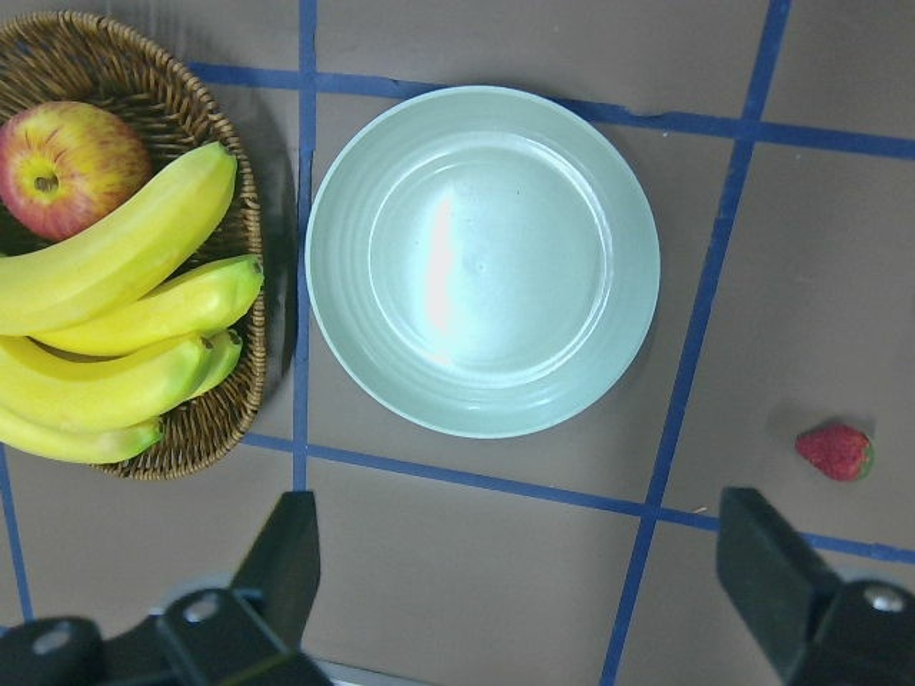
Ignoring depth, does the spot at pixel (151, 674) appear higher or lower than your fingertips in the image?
lower
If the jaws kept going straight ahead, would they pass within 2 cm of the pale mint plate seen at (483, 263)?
no
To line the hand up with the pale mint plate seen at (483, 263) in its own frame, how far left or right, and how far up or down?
left by 0.8 cm, up by 3.6 cm
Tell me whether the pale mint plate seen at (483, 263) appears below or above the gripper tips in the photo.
above
